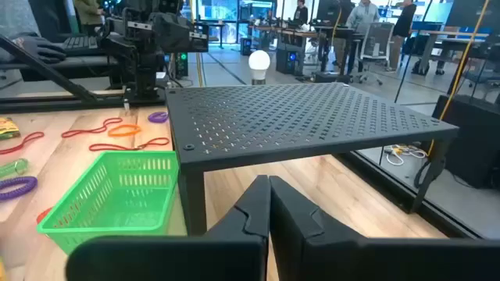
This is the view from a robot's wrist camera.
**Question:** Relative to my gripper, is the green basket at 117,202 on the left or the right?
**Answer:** Looks like left.

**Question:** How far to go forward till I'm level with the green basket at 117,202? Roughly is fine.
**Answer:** Looks like 20 centimetres.

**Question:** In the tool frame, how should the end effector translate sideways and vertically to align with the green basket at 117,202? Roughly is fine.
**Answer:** Move 19 centimetres left and 14 centimetres down.

